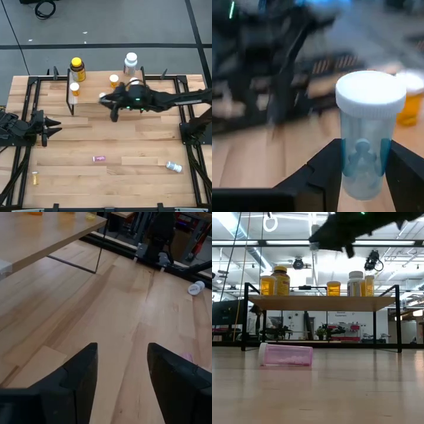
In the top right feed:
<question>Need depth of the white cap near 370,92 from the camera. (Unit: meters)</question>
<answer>0.079 meters, roughly.</answer>
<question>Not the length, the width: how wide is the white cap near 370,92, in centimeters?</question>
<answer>That'd be about 2.8 centimeters.</answer>
